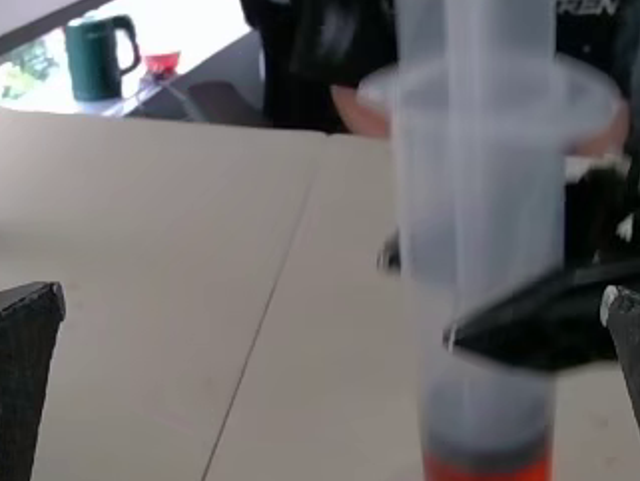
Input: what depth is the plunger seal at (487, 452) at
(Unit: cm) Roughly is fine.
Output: 21 cm
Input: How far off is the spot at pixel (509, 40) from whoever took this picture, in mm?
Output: 170 mm
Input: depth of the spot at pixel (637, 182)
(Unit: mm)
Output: 216 mm
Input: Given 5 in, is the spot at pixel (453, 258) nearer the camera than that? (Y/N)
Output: N
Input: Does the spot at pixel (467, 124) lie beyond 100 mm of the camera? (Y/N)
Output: Y
